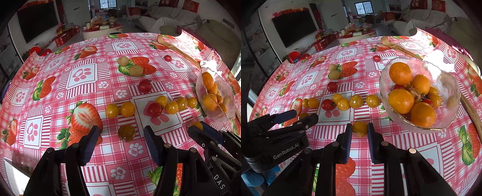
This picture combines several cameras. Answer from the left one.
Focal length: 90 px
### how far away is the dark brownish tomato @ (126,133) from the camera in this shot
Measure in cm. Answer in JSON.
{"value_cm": 11.1}

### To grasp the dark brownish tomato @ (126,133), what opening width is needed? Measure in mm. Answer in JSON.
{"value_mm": 22}

